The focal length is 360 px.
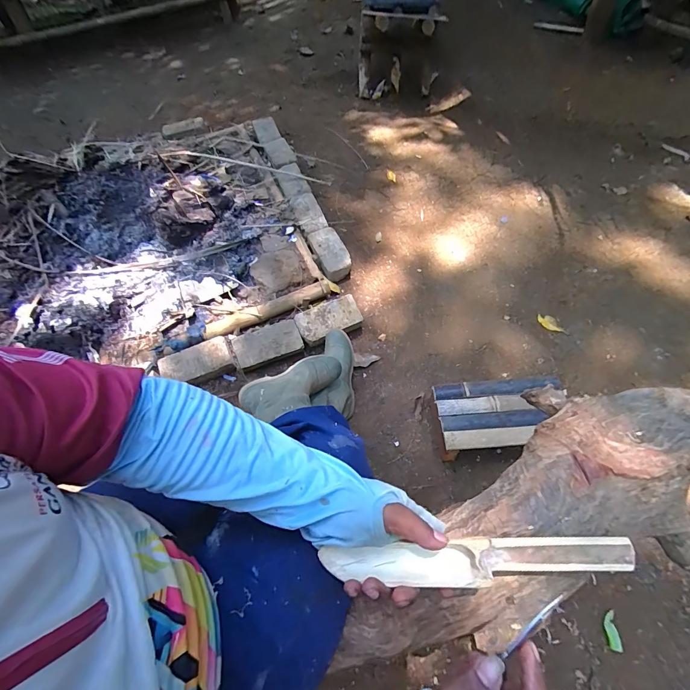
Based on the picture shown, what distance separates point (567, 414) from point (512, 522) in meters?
0.20

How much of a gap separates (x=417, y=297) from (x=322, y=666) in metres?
1.11

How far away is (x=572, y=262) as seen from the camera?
133.4 centimetres

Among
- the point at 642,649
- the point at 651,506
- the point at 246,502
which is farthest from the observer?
the point at 642,649

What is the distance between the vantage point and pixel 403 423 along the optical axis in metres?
1.06

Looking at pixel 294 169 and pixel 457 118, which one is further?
pixel 457 118

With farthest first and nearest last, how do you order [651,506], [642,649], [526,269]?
[526,269] → [642,649] → [651,506]

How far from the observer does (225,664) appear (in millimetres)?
325

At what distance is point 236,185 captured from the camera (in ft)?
5.14

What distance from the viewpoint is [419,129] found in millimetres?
1859

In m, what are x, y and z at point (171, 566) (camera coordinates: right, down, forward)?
(-0.152, 0.194, 0.312)

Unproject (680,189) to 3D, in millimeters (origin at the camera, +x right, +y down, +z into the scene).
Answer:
(1460, -678, 1544)

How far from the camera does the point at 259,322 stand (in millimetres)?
1209

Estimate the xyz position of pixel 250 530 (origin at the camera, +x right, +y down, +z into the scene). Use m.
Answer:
(-0.109, 0.212, 0.406)

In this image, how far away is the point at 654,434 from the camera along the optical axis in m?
0.46

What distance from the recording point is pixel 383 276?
4.502 ft

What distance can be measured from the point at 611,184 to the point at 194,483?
1.97m

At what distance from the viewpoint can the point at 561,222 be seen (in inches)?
57.56

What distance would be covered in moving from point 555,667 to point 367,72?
2.67 m

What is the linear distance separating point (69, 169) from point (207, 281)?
1282 mm

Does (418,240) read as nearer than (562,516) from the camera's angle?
No

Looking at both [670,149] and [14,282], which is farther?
[670,149]

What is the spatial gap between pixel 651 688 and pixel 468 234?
4.504 ft
